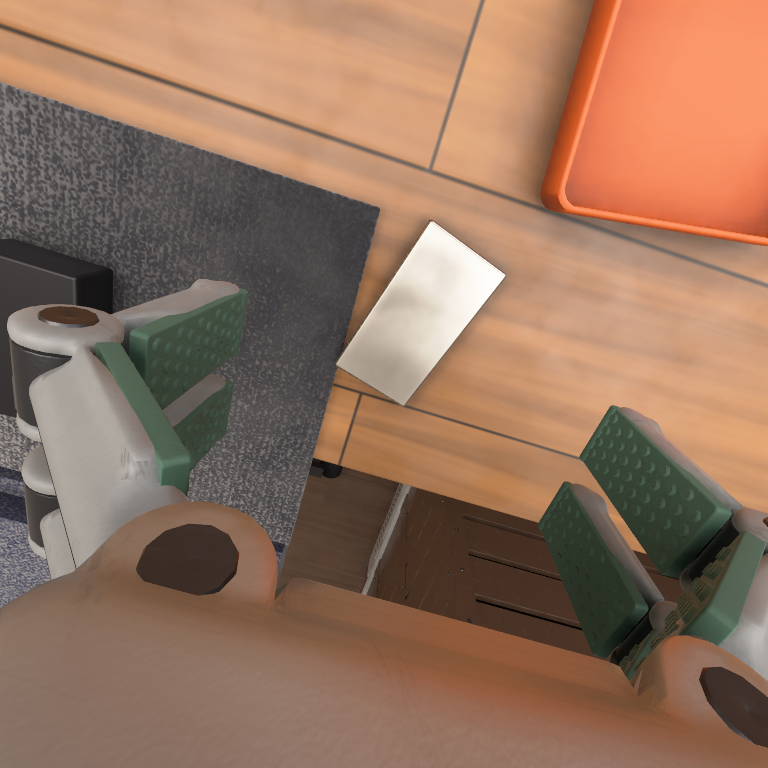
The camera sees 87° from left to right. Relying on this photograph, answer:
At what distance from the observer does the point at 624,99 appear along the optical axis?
0.197m

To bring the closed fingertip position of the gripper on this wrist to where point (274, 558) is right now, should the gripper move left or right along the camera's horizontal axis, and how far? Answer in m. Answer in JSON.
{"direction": "left", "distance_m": 0.018}

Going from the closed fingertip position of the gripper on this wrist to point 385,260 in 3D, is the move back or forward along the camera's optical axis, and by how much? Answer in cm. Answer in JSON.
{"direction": "forward", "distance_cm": 11.1}

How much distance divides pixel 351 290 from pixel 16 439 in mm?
288

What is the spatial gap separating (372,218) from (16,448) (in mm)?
325

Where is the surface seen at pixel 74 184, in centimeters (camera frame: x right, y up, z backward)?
(-17.8, 11.5, -23.1)

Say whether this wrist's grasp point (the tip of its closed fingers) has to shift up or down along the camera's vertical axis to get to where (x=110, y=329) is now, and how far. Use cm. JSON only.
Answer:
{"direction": "up", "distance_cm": 2.1}

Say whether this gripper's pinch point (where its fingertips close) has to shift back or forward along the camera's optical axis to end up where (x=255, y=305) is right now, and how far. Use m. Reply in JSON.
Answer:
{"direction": "forward", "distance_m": 0.124}

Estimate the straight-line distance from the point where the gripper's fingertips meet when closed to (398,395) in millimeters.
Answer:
136

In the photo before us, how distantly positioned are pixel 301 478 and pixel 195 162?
215mm

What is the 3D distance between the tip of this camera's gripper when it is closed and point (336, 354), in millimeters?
143

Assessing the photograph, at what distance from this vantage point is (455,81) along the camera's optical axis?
0.661ft

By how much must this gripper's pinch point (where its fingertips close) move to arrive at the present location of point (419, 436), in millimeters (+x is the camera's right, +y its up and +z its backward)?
(18, -26, -159)

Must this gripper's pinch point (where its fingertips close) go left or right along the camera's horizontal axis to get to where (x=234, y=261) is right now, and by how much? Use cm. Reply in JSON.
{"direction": "left", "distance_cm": 9.8}

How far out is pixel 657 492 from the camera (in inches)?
3.76

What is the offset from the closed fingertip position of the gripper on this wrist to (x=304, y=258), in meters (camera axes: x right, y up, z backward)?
(-0.055, 0.086, -0.110)

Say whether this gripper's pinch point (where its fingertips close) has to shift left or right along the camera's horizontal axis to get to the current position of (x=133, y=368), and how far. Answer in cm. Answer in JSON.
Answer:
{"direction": "left", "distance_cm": 4.7}

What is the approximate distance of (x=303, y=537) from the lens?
1.359 meters

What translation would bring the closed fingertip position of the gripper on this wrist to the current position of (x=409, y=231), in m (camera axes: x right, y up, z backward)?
(0.007, 0.099, -0.103)

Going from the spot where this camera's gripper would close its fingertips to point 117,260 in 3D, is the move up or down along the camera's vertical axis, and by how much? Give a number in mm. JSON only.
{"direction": "up", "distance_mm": 87}
